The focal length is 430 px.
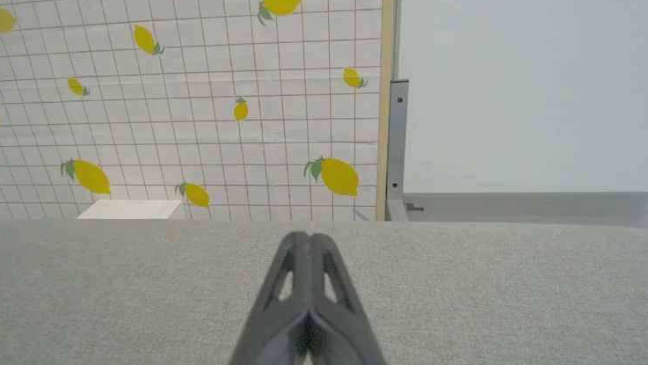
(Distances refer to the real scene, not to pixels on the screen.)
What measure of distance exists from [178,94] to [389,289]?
0.715 m

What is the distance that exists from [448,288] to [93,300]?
278mm

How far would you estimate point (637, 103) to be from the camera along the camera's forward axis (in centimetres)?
100.9

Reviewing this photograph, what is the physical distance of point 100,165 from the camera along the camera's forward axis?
3.214 ft

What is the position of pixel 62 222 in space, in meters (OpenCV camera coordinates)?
(-0.298, 0.045, 0.475)

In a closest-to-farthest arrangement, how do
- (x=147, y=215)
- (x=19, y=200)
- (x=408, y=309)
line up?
(x=408, y=309) → (x=147, y=215) → (x=19, y=200)

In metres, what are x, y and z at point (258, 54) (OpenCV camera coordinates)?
(-0.127, -0.250, 0.855)

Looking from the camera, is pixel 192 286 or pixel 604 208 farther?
pixel 604 208

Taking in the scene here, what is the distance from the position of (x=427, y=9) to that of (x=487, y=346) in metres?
0.838

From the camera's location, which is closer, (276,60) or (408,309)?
(408,309)

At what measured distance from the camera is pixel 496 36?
975 mm

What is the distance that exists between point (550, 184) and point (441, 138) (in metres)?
0.293

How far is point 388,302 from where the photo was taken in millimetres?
322

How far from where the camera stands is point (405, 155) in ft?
3.606

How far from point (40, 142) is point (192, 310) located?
0.879 metres

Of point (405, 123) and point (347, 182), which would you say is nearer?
point (347, 182)

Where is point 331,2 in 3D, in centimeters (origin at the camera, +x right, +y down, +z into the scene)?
(1.3, -32.8, 81.1)

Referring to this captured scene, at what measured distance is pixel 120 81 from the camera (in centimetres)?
89.4

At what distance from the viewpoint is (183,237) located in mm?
428

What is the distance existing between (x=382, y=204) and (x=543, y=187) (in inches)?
17.27

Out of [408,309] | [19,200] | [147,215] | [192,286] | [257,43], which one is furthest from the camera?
[19,200]

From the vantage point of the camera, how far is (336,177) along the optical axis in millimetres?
946

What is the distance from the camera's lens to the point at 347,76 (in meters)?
0.860
